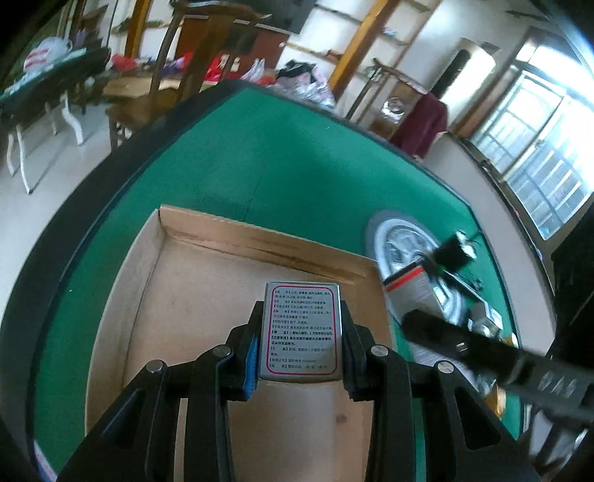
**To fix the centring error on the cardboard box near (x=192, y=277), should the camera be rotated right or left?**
left

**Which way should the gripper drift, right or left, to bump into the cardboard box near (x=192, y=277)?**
left

